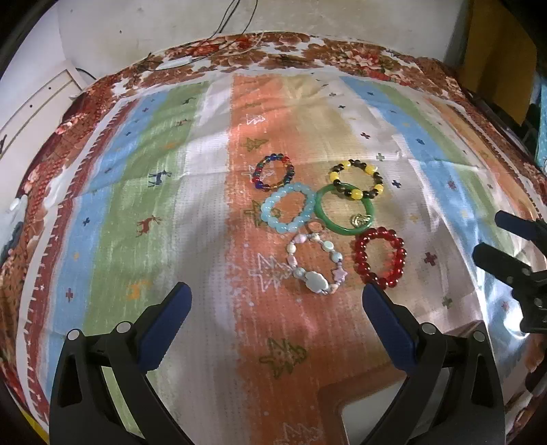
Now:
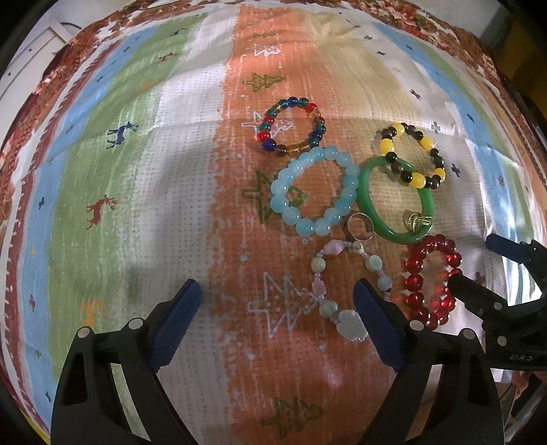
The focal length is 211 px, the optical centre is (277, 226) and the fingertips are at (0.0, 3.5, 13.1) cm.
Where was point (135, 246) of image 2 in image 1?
[175, 245]
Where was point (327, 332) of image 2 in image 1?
[301, 290]
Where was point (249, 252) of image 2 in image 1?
[249, 242]
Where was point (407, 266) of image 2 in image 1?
[354, 248]
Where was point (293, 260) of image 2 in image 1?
[276, 247]
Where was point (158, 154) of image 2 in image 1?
[189, 192]
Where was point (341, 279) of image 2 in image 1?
[307, 257]
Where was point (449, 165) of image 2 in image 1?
[390, 181]
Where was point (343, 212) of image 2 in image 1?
[305, 219]
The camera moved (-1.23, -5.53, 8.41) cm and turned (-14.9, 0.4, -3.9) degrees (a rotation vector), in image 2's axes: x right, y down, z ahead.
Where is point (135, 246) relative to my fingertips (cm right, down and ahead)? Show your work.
In image 1: (175, 245)
Lens distortion: large, but it has little effect on this depth
Without the rotation = (175, 245) rotated by (14.9, -0.4, 3.9) degrees = (172, 183)
Parallax in y = 183 - 246 = -63 px
Pixels from centre = 183 - 226 = -43 px
Depth = (focal length * move down - pixels from centre * move ahead) / parallax = (211 * (-5.53) - (-43) * 8.41) / (-63) = (-1166.83 - (-361.63)) / (-63) = -805.2 / (-63) = 12.8 cm
Right of the camera ~ -10.4 cm
Down from the camera ~ 1.5 cm
From the fingertips = (right, down, depth) - fingertips = (-10.4, 1.5, 12.8) - (0.0, 3.5, 13.1) = (-10.4, -2.0, -0.3) cm
Between the fingers? no
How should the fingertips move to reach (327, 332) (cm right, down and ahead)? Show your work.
In image 1: (301, 290)
Lens distortion: too large to triangulate
Estimated depth ~ 11.3 cm
Right of the camera ~ 3.0 cm
Down from the camera ~ 6.5 cm
From the fingertips = (right, down, depth) - fingertips = (3.0, 6.5, 11.3) - (0.0, 3.5, 13.1) = (3.0, 3.0, -1.8) cm
Between the fingers? no
